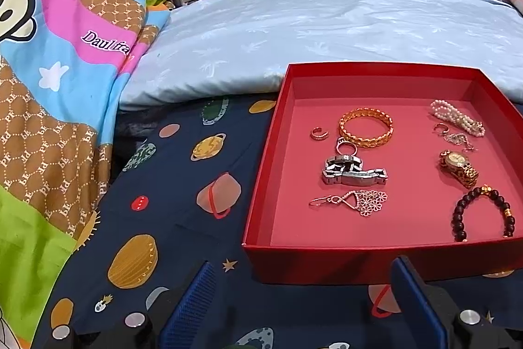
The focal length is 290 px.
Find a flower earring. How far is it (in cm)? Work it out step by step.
Pixel: (358, 202)
Endpoints: (314, 198), (382, 204)
Apparent span = √((382 - 314)² + (204 - 198)²) = 68 px
True span ≈ 5.5 cm
Distance from the camera = focal length · true span / apparent span = 290 · 5.5 / 68 = 23.5 cm
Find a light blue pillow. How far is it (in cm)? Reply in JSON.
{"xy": [346, 22], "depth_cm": 46.0}
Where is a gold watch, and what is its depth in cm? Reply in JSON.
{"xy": [457, 167], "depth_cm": 22.2}
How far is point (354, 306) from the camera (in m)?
0.17
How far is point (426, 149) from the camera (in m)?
0.26
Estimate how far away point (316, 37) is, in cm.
40.2
